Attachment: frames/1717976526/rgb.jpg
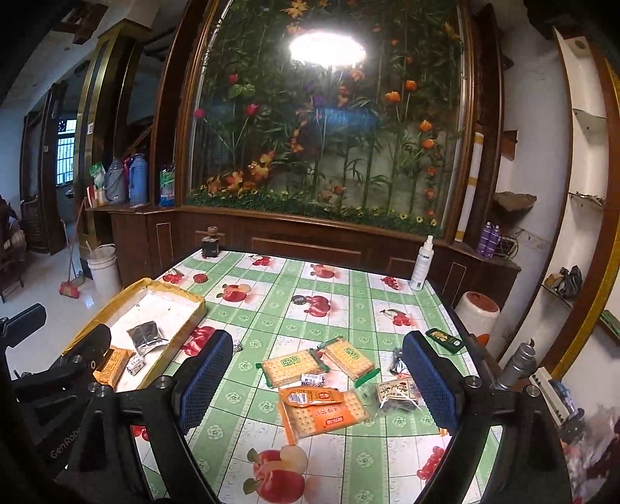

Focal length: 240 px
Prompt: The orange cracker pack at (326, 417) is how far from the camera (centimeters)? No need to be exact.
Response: 28

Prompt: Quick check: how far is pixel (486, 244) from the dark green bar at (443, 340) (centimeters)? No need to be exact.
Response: 117

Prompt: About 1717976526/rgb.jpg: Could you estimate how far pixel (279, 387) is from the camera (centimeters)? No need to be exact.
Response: 34

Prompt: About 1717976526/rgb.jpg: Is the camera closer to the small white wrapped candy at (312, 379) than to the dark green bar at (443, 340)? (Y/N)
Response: Y

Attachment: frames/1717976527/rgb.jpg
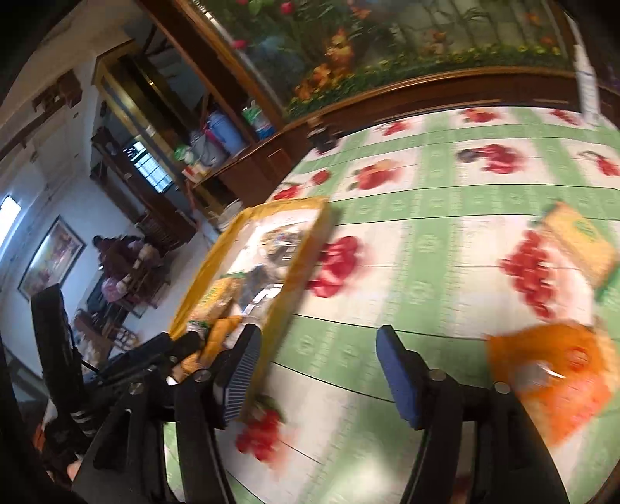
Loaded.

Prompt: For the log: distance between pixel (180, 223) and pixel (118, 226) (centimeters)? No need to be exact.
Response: 169

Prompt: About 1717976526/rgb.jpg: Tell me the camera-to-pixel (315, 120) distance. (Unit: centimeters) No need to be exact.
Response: 120

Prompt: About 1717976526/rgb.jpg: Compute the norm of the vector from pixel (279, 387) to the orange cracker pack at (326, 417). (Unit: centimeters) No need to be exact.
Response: 9

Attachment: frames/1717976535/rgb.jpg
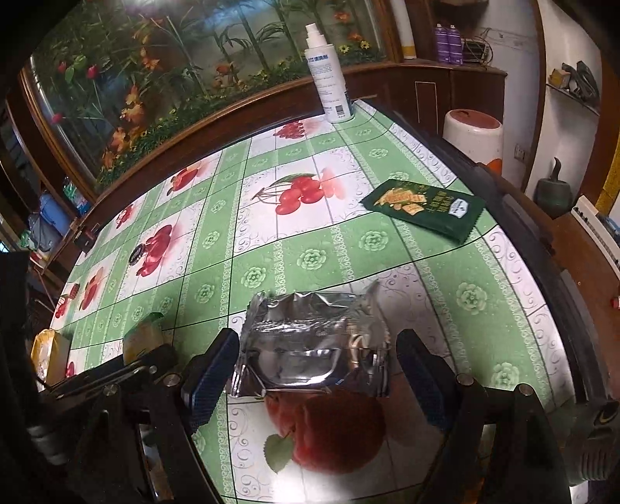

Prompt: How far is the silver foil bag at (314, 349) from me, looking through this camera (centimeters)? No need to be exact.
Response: 12

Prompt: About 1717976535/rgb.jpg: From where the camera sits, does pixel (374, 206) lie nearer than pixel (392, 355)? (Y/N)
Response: N

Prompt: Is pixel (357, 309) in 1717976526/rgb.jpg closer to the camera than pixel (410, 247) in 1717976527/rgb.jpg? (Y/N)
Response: N

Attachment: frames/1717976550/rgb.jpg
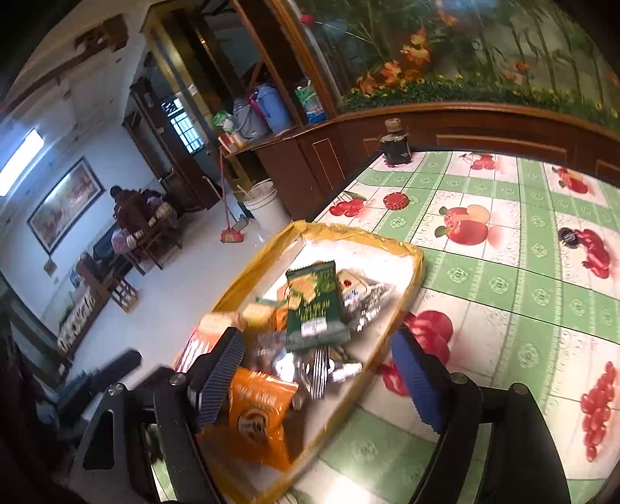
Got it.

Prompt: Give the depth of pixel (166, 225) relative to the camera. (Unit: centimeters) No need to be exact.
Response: 270

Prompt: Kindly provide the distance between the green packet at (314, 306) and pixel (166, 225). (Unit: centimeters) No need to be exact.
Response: 326

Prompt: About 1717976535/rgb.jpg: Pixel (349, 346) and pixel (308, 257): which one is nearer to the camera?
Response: pixel (349, 346)

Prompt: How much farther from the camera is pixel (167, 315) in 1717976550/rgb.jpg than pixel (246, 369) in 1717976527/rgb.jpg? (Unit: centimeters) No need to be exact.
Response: 176

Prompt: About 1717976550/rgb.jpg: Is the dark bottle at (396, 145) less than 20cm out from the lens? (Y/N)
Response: N

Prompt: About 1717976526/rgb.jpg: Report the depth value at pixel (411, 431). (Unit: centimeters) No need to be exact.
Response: 28

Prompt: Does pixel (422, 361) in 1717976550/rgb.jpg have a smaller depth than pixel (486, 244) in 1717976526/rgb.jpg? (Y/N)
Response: Y

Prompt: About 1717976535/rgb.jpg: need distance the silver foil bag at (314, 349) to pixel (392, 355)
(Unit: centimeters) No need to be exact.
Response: 5

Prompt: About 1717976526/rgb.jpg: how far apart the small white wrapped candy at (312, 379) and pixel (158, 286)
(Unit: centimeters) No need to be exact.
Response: 40

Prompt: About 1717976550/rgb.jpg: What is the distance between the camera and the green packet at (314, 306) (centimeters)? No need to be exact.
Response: 20

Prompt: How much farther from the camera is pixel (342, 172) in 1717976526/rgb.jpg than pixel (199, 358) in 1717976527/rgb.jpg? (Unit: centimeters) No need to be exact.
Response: 109

